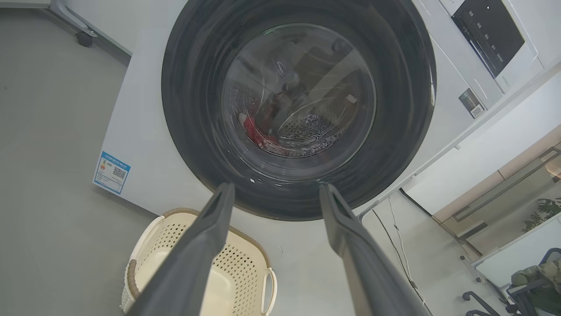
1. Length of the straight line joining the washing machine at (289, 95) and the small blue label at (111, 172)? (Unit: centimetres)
43
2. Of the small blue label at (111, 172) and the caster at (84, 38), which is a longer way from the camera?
caster
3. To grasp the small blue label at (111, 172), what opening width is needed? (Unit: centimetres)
7
